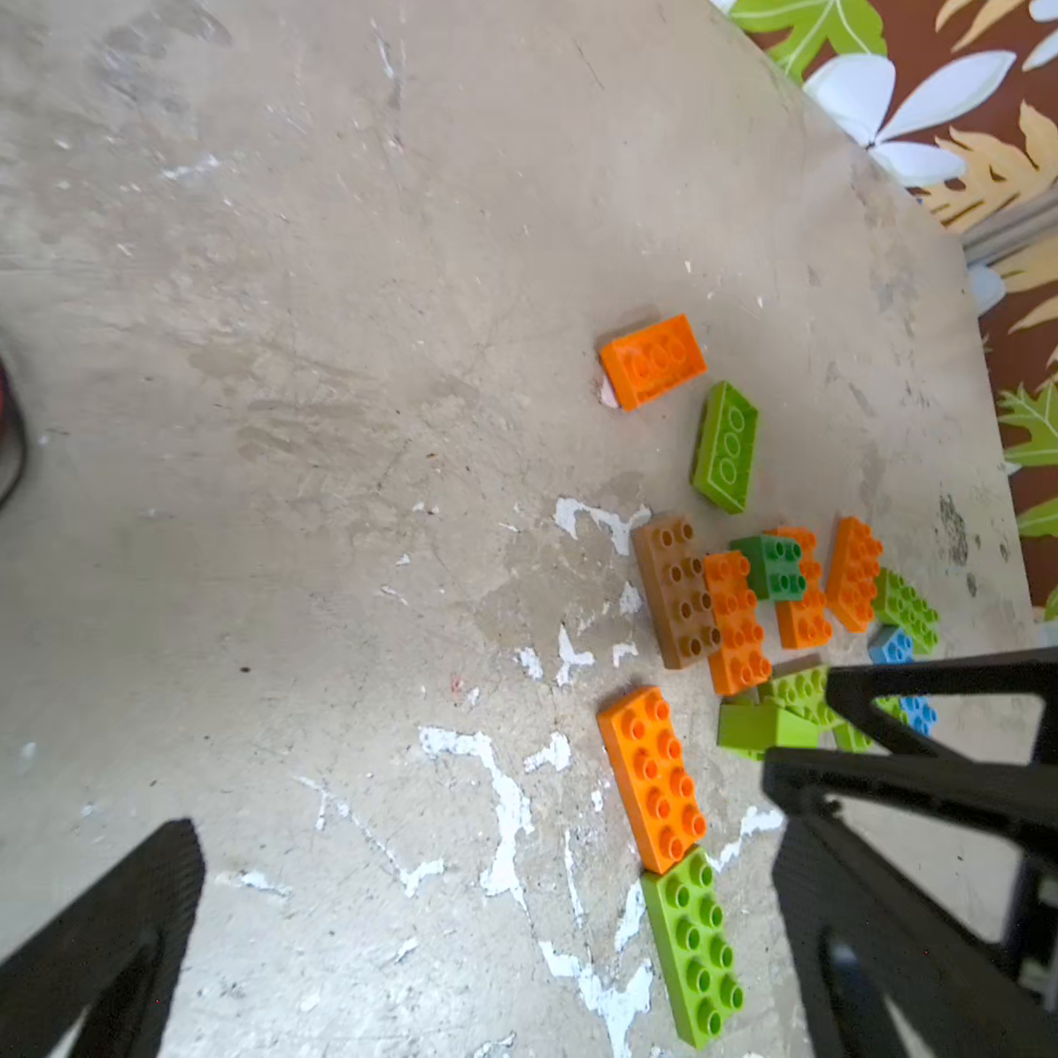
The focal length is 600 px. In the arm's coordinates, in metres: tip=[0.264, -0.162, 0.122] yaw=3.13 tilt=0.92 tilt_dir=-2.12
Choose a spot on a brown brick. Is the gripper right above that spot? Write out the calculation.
Brown brick: at (674, 591)
Where the gripper would land: (299, 781)
Offset right in the picture ≈ 0.163 m
Offset up in the picture ≈ 0.067 m
Picture right, in the arm's axes = (cos(yaw), sin(yaw)) = (cos(3.13), sin(3.13)) = (-1.000, 0.012)
Picture up, in the arm's axes = (-sin(yaw), cos(yaw)) = (-0.012, -1.000)
Move = offset right * picture right + offset up * picture up = 0.163 * (-1.000, 0.012) + 0.067 * (-0.012, -1.000) = (-0.164, -0.065) m
Goal = tip + move = (0.264, -0.162) + (-0.164, -0.065) = (0.100, -0.227) m
Length of the move = sqrt((-0.164)^2 + (-0.065)^2) = 0.176 m
Lined up (within 0.02 m)? 0.176 >= 0.02, so no
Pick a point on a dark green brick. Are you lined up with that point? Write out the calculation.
Dark green brick: at (771, 568)
Where the gripper would land: (299, 781)
Offset right in the picture ≈ 0.231 m
Offset up in the picture ≈ 0.084 m
Picture right, in the arm's axes = (cos(yaw), sin(yaw)) = (cos(3.13), sin(3.13)) = (-1.000, 0.012)
Picture up, in the arm's axes = (-sin(yaw), cos(yaw)) = (-0.012, -1.000)
Move = offset right * picture right + offset up * picture up = 0.231 * (-1.000, 0.012) + 0.084 * (-0.012, -1.000) = (-0.232, -0.081) m
Goal = tip + move = (0.264, -0.162) + (-0.232, -0.081) = (0.032, -0.243) m
Length of the move = sqrt((-0.232)^2 + (-0.081)^2) = 0.246 m
Lined up (within 0.02 m)? 0.246 >= 0.02, so no
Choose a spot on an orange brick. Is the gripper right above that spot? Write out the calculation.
Orange brick: at (651, 776)
Where the gripper would land: (299, 781)
Offset right in the picture ≈ 0.140 m
Offset up in the picture ≈ -0.006 m
Picture right, in the arm's axes = (cos(yaw), sin(yaw)) = (cos(3.13), sin(3.13)) = (-1.000, 0.012)
Picture up, in the arm's axes = (-sin(yaw), cos(yaw)) = (-0.012, -1.000)
Move = offset right * picture right + offset up * picture up = 0.140 * (-1.000, 0.012) + (-0.006) * (-0.012, -1.000) = (-0.140, 0.008) m
Goal = tip + move = (0.264, -0.162) + (-0.140, 0.008) = (0.124, -0.154) m
Length of the move = sqrt((-0.140)^2 + 0.008^2) = 0.140 m
Lined up (within 0.02 m)? 0.140 >= 0.02, so no
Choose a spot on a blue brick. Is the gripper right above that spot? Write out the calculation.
Blue brick: at (892, 643)
Where the gripper would land: (299, 781)
Offset right in the picture ≈ 0.372 m
Offset up in the picture ≈ 0.054 m
Picture right, in the arm's axes = (cos(yaw), sin(yaw)) = (cos(3.13), sin(3.13)) = (-1.000, 0.012)
Picture up, in the arm's axes = (-sin(yaw), cos(yaw)) = (-0.012, -1.000)
Move = offset right * picture right + offset up * picture up = 0.372 * (-1.000, 0.012) + 0.054 * (-0.012, -1.000) = (-0.373, -0.050) m
Goal = tip + move = (0.264, -0.162) + (-0.373, -0.050) = (-0.109, -0.212) m
Length of the move = sqrt((-0.373)^2 + (-0.050)^2) = 0.376 m
Lined up (within 0.02 m)? 0.376 >= 0.02, so no
